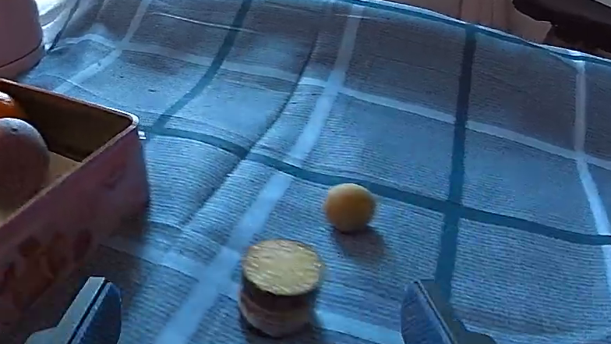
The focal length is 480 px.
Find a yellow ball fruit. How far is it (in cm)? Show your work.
Location: (349, 207)
Opposite edges: (324, 200), (373, 217)
Size in pixels = sqrt((373 - 324)**2 + (217 - 200)**2) = 52 px
True size ~ 2.7 cm
Depth = focal length * true size / size in pixels = 480 * 2.7 / 52 = 24.9 cm
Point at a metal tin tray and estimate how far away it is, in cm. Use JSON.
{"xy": [67, 215], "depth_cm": 21.2}
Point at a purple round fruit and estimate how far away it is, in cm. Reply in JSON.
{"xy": [8, 161], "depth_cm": 23.6}
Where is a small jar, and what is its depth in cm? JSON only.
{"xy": [281, 285], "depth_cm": 18.3}
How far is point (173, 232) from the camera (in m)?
0.25
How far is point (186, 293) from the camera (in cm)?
21.0
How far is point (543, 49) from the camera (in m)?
0.36
